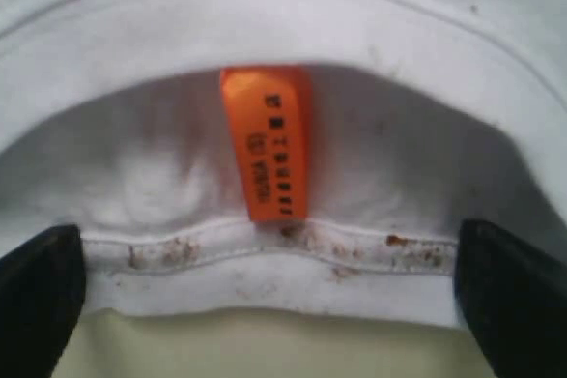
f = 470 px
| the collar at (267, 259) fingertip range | 0.5 centimeters |
